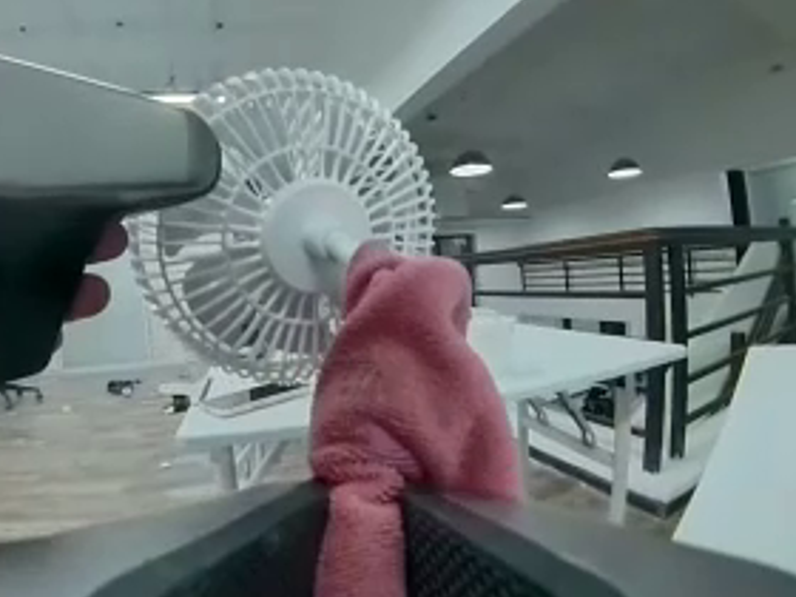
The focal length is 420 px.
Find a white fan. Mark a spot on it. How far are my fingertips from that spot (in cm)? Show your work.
Where the fingertips would meet: pixel (340, 460), depth ≈ 10.7 cm
White fan: pixel (240, 268), depth ≈ 16.5 cm
Forward = object depth − fingertip depth = 16.5 − 10.7 = 5.8 cm
Right of the fingertips ≈ -4.3 cm
Down from the fingertips ≈ -5.0 cm
Straight-line distance = √(forward² + right² + down²) = √(5.8² + (-4.3)² + (-5.0)²) = 8.8 cm
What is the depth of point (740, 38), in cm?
336.8
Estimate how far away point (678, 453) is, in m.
1.315
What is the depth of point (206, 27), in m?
4.023
